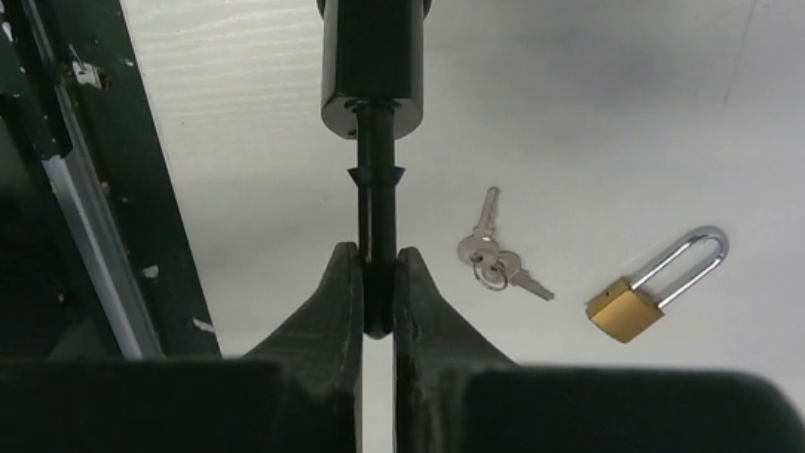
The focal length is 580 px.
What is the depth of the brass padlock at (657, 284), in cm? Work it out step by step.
True span ≈ 7.4 cm
Edge pixels: (600, 328), (724, 233)
Span in pixels = √((724 − 600)² + (328 − 233)²) = 156 px
Depth = focal length × true span / span in pixels = 580 × 7.4 / 156 = 27.5 cm
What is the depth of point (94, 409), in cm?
3.3
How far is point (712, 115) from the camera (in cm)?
24.3
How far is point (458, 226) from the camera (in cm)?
27.4
